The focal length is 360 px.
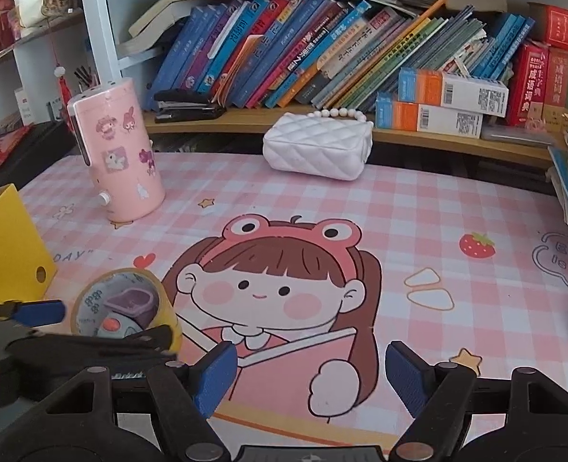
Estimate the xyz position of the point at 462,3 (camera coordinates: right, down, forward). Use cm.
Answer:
(24.2, -33.0, 38.4)

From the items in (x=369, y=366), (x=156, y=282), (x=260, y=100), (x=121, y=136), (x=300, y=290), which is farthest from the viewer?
(x=260, y=100)

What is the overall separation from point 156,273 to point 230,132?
0.30 meters

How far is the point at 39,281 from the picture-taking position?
0.32 meters

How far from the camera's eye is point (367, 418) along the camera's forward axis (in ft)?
0.65

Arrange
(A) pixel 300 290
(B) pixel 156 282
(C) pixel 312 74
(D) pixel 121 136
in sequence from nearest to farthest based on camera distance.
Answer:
(B) pixel 156 282 < (A) pixel 300 290 < (D) pixel 121 136 < (C) pixel 312 74

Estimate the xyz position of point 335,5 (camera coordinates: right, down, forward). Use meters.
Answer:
(0.065, -0.315, 0.424)

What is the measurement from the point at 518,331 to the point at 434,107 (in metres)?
0.30

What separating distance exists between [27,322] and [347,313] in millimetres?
239

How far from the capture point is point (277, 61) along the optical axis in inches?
19.95

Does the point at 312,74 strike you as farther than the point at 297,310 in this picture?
Yes

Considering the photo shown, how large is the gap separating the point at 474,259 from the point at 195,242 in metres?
0.28

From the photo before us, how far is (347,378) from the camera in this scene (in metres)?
0.22

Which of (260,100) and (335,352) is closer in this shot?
(335,352)

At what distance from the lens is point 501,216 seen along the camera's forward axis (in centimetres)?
34.7

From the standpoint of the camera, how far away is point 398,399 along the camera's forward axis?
205mm

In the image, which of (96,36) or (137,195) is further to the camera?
(96,36)

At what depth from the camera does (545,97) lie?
1.317 feet

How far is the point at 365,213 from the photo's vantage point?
0.37 meters

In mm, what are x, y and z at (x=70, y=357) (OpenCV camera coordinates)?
(-102, 56, 139)

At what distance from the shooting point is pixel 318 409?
0.21 m

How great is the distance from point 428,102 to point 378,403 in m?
0.37

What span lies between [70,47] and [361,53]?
832mm
